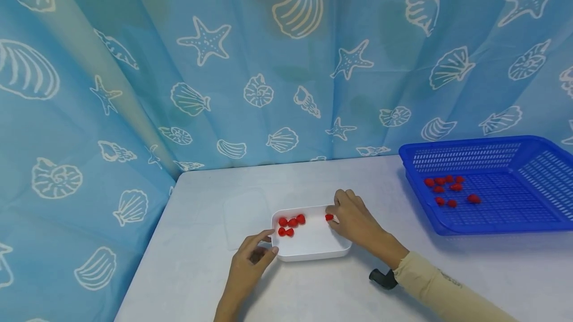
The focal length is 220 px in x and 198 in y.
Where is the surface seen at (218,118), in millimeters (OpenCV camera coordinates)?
(-167, -126, 587)

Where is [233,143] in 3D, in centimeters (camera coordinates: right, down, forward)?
(-14.2, -6.0, 65.1)

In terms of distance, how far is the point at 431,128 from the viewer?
24.57 inches

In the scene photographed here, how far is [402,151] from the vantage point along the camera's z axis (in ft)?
1.837

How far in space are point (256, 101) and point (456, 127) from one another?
561 mm

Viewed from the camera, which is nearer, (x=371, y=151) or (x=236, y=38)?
(x=236, y=38)

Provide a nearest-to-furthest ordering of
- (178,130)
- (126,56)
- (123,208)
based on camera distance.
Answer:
(126,56), (123,208), (178,130)

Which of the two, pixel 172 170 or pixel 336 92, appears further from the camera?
pixel 172 170

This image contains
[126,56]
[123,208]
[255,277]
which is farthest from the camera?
[123,208]

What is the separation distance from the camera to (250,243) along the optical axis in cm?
45.8

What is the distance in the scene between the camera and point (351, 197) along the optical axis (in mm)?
476

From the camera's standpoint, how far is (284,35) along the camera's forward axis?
0.435 m

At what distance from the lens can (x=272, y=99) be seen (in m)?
0.554

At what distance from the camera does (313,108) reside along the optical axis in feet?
1.840

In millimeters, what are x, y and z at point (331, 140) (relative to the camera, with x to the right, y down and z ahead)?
(147, -70, 653)

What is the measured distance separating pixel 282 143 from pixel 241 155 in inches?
5.26

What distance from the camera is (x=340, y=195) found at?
486 mm

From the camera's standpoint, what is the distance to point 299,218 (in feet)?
1.790

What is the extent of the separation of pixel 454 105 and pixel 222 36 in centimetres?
59.3

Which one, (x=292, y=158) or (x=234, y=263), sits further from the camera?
(x=292, y=158)

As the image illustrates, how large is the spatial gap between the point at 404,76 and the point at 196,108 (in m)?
0.500

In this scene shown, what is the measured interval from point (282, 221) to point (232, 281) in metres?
0.184

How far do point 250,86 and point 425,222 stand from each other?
543 mm
